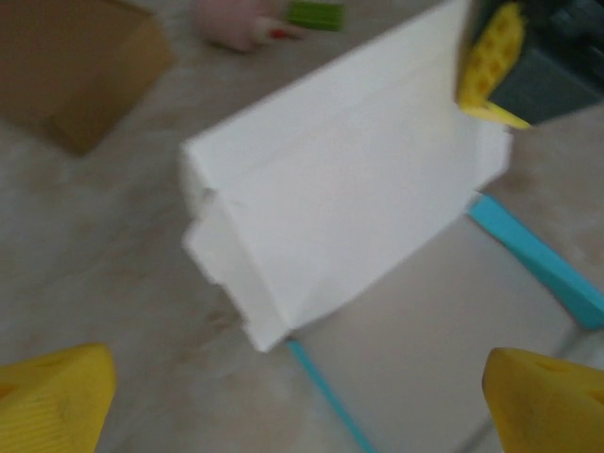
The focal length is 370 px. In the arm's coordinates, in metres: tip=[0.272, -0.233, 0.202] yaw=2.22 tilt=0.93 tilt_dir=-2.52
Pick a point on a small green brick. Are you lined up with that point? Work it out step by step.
Small green brick: pixel (309, 14)
Going straight down, the gripper lands at: (289, 400)
Error right in the picture ≈ 0.016 m
Error up in the picture ≈ 0.397 m
Picture right, in the arm's axes = (cos(yaw), sin(yaw)) = (cos(2.22), sin(2.22)) = (-0.605, 0.797)
Picture up, in the arm's axes = (-sin(yaw), cos(yaw)) = (-0.797, -0.605)
Move = error right × picture right + error up × picture up = 0.016 × (-0.605, 0.797) + 0.397 × (-0.797, -0.605) = (-0.326, -0.227) m
New position = tip + move = (0.272, -0.233) + (-0.326, -0.227) = (-0.054, -0.460) m
Distance to move = √((-0.326)² + (-0.227)²) = 0.397 m
Lined up (within 0.02 m)? 0.397 ≥ 0.02, so no
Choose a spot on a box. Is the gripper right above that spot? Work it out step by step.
Box: pixel (82, 58)
Going straight down, the gripper lands at: (289, 400)
Error right in the picture ≈ -0.192 m
Error up in the picture ≈ 0.275 m
Picture right, in the arm's axes = (cos(yaw), sin(yaw)) = (cos(2.22), sin(2.22)) = (-0.605, 0.797)
Picture up, in the arm's axes = (-sin(yaw), cos(yaw)) = (-0.797, -0.605)
Move = error right × picture right + error up × picture up = -0.192 × (-0.605, 0.797) + 0.275 × (-0.797, -0.605) = (-0.103, -0.319) m
New position = tip + move = (0.272, -0.233) + (-0.103, -0.319) = (0.169, -0.552) m
Distance to move = √((-0.103)² + (-0.319)²) = 0.335 m
Lined up (within 0.02 m)? 0.335 ≥ 0.02, so no
